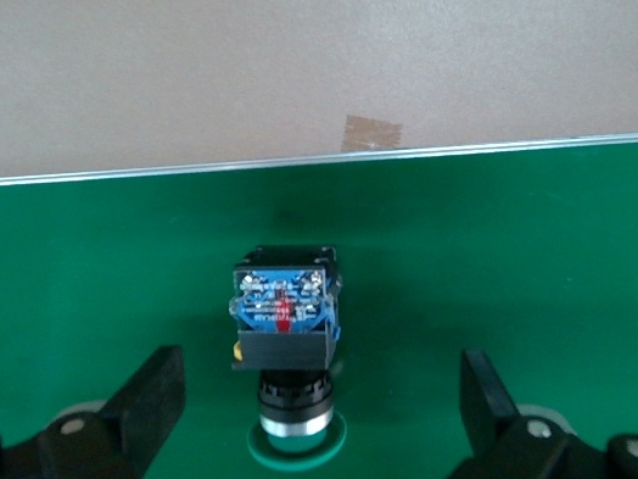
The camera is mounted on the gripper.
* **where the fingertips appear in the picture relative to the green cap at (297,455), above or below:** above
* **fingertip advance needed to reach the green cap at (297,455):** 1.0 cm
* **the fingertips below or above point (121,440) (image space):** above
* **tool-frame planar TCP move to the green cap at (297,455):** left: 1.2 cm, then down: 4.3 cm
